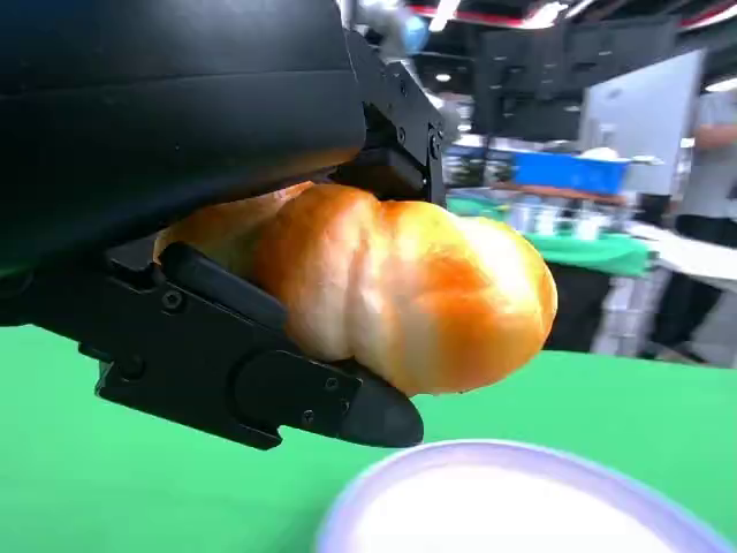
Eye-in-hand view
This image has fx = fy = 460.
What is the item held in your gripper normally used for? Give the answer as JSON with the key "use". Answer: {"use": "eating"}
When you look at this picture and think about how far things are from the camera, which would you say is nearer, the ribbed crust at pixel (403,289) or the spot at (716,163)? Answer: The nearer one is the ribbed crust at pixel (403,289).
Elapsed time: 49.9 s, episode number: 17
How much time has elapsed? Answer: 49.9 s
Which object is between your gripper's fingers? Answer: A piece of bread
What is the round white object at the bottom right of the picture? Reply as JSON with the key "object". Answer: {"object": "plate"}
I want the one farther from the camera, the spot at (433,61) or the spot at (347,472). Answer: The spot at (433,61) is further.
